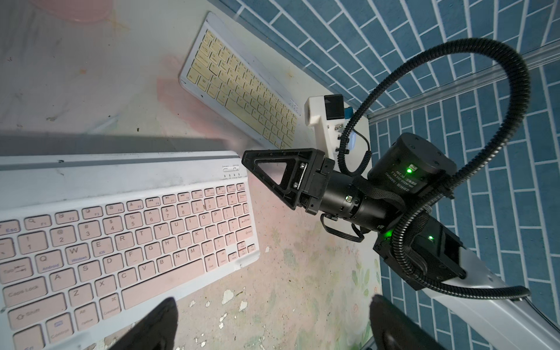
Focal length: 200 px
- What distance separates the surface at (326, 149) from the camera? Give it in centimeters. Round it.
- 25 centimeters
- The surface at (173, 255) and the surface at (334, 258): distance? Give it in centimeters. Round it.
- 41 centimeters
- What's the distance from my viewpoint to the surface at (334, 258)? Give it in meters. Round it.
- 0.51 meters
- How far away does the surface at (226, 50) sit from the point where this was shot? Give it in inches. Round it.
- 13 inches
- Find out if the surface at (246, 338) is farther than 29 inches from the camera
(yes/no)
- No
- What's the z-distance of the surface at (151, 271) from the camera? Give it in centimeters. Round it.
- 22 centimeters
